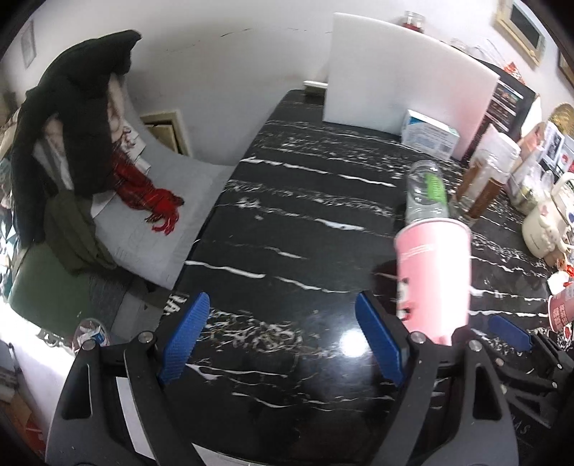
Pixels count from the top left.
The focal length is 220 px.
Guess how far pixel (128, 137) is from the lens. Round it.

Measured from the camera, pixel (128, 137) is 58 centimetres away.

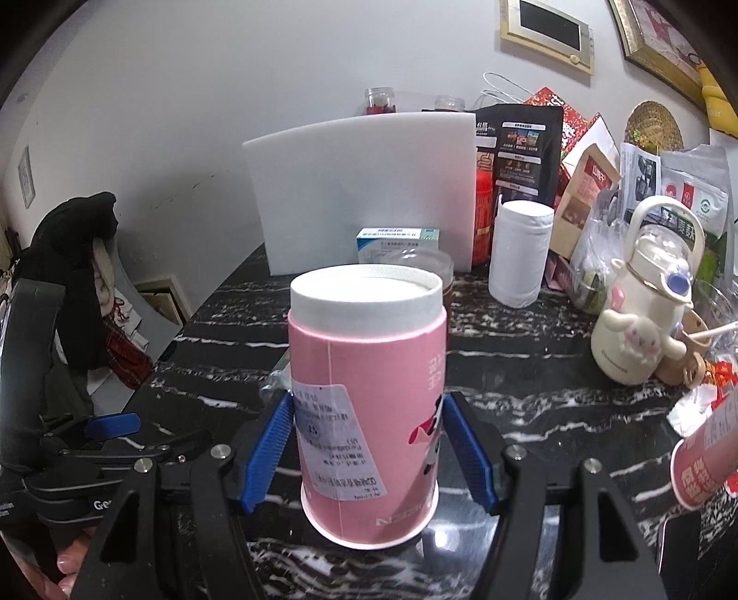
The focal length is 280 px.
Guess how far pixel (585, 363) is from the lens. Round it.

Measured from the camera, pixel (585, 363) is 26 centimetres away.

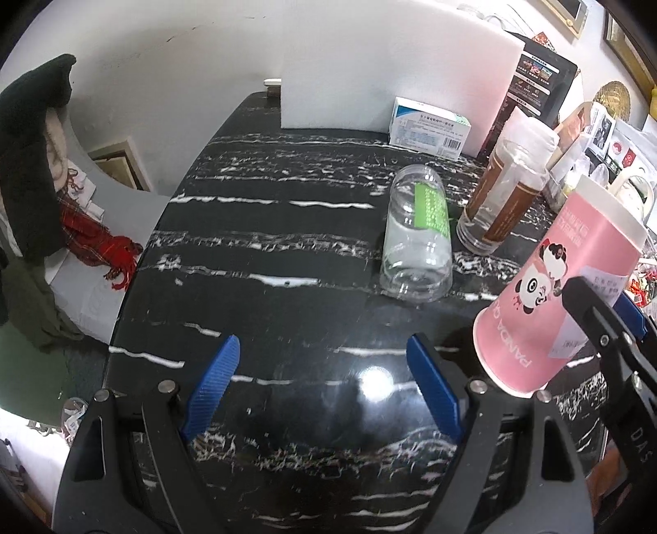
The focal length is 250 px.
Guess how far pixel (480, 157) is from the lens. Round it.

Measured from the camera, pixel (480, 157) is 38 centimetres away.

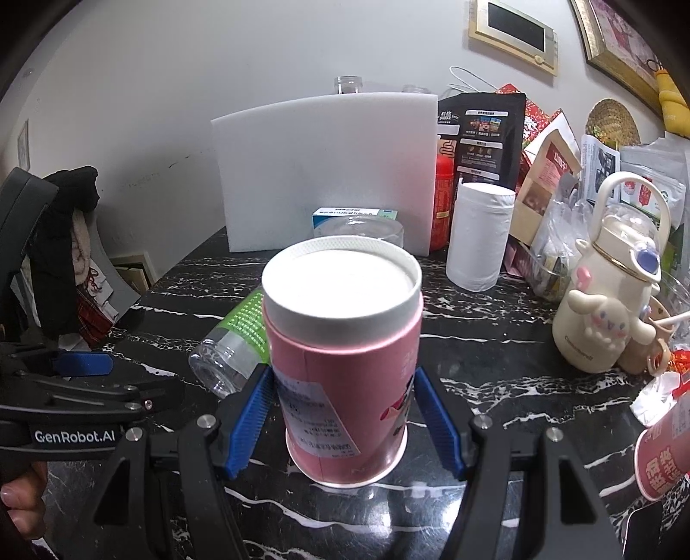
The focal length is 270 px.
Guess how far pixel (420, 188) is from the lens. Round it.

Measured from the camera, pixel (420, 188) is 34 centimetres away.

